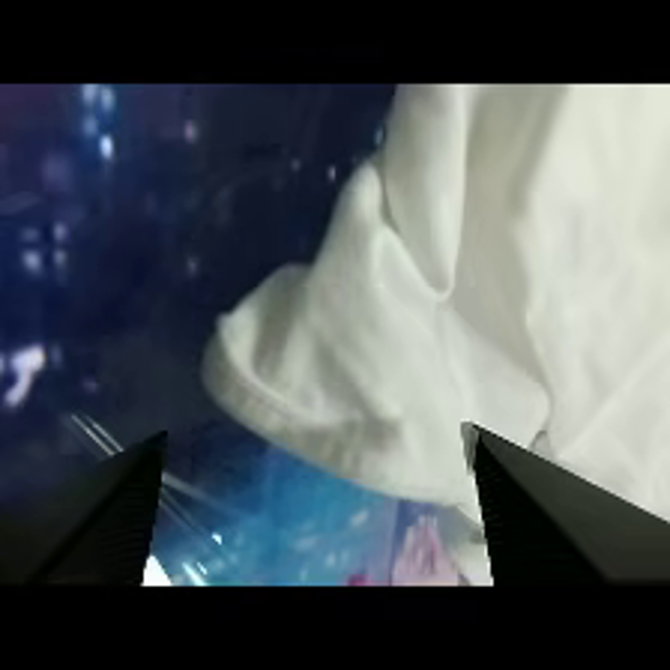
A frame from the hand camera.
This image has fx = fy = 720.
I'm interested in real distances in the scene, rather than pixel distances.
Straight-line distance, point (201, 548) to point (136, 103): 125mm.
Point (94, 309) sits 163mm from the camera.
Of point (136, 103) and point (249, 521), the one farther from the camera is point (249, 521).
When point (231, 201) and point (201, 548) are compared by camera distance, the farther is point (201, 548).
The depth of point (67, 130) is 146mm.
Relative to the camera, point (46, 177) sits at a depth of 147mm.
